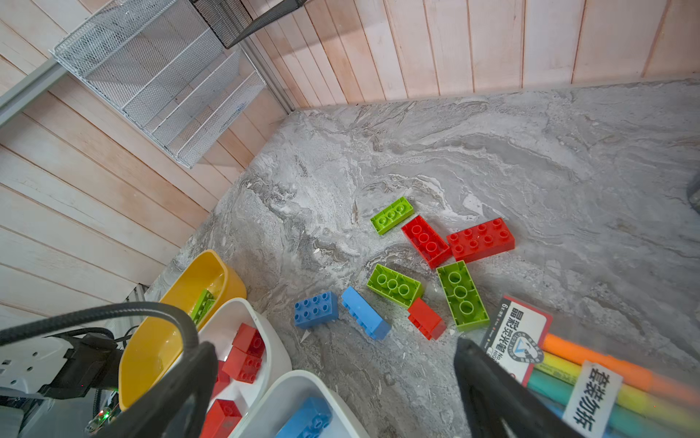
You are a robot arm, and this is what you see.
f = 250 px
(1) Would pushing the green brick seen at (x=470, y=315) toward the white label seen at (x=599, y=384) send it rightward in this image?
Solution: yes
(2) If the arm carries something sideways from the white label seen at (x=599, y=384) to the green brick seen at (x=470, y=315), which direction does it move across the picture, left or right?
Solution: left
(3) Should someone push the blue brick seen at (x=370, y=321) leftward, as the camera sees it, to bring it within the gripper's reach?
Solution: yes
(4) If someone wrongly assumed the blue brick seen at (x=370, y=321) and the white label seen at (x=599, y=384) were equally far from the camera, would they overestimate or underestimate how big the white label seen at (x=599, y=384) is compared with the blue brick seen at (x=370, y=321)?
Solution: overestimate
